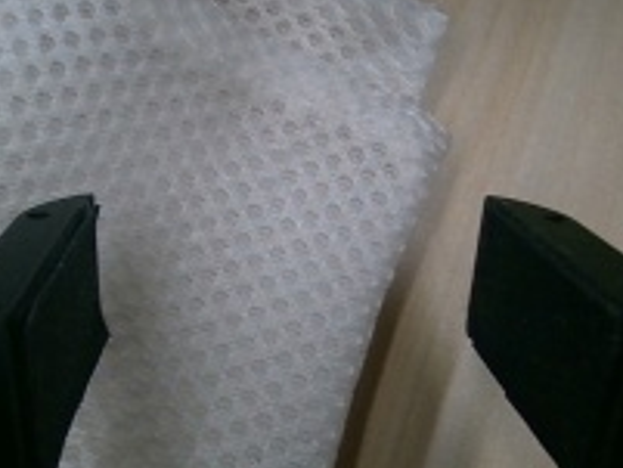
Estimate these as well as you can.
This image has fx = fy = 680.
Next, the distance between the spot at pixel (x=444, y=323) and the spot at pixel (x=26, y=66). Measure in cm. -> about 8.5 cm
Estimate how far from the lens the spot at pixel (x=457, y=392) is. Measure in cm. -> about 12.0 cm
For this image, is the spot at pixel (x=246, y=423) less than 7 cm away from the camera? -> nope
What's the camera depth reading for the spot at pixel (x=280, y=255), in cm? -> about 11.7 cm
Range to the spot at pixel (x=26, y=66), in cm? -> about 10.8 cm
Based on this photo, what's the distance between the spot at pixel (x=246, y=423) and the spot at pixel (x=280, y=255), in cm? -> about 2.9 cm
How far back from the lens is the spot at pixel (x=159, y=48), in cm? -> about 11.7 cm
